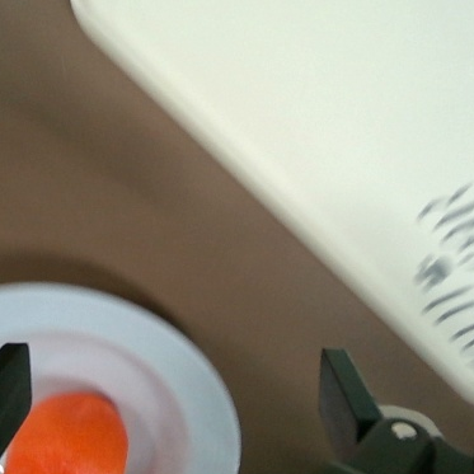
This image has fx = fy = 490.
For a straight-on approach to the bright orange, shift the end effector 64 mm to the left and 84 mm down.
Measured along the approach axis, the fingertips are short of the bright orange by 93 mm.
